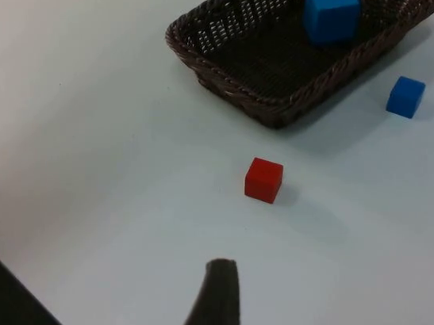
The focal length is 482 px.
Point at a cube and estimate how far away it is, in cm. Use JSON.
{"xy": [331, 12], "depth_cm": 56.2}
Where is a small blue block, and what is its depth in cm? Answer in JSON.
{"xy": [405, 96], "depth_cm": 51.4}
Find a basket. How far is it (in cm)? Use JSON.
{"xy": [223, 77], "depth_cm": 50.2}
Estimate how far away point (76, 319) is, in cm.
40.7
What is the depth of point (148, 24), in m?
0.678
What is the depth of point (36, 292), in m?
0.424
